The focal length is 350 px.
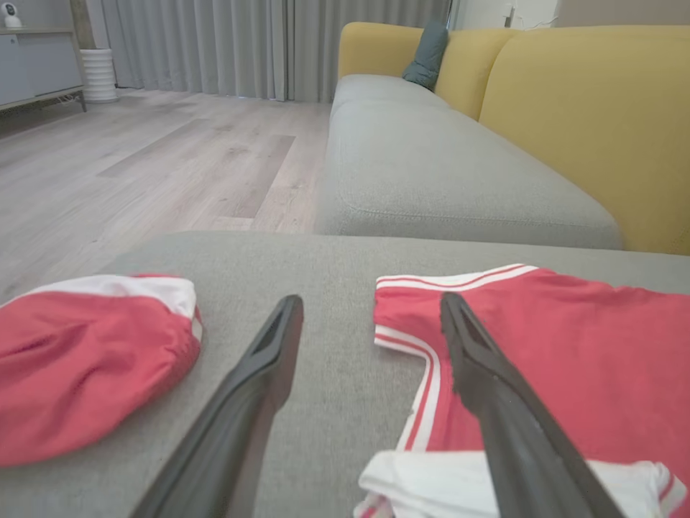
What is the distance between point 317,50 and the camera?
10.861 ft

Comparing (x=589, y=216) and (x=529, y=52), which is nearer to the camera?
(x=589, y=216)

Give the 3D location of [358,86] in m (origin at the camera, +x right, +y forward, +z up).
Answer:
(0.072, 1.873, 0.905)

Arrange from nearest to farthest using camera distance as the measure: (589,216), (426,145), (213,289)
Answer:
(213,289)
(589,216)
(426,145)

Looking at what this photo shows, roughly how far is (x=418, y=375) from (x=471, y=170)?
0.557 m

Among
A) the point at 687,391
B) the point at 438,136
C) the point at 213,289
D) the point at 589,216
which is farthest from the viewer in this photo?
the point at 438,136

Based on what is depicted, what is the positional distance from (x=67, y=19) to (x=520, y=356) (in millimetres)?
3614

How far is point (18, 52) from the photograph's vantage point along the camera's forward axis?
6.313 feet

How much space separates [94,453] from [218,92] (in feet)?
12.647

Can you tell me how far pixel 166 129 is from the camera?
2.229m

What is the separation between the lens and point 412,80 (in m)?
2.214

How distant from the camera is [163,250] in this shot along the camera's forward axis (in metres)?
0.390

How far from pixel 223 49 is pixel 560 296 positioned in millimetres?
3800

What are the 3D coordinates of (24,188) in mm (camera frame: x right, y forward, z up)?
(-1222, 1381, 268)

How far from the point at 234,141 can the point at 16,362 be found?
2.123 metres

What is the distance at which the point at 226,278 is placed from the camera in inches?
13.18

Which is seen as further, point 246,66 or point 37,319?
point 246,66

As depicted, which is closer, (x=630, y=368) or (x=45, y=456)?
(x=45, y=456)

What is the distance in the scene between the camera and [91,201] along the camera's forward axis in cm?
131.8

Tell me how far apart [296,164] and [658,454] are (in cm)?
181.7

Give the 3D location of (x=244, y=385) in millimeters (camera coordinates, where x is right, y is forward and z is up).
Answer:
(-21, 73, -26)

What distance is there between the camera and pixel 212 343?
26.0 cm

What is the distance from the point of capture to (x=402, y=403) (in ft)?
0.711
